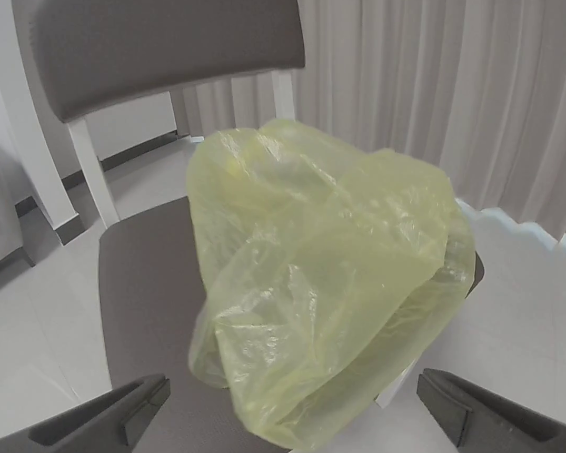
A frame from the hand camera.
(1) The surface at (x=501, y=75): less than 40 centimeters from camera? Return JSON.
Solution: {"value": false}
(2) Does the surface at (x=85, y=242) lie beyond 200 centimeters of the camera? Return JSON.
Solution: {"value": false}
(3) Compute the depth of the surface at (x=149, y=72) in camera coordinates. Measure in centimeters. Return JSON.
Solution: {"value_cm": 30.2}
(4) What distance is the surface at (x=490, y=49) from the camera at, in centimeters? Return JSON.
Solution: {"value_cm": 79.3}
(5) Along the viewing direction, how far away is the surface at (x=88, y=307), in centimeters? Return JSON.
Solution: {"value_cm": 77.1}
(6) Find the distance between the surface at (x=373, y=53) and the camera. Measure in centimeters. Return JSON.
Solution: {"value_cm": 107.7}
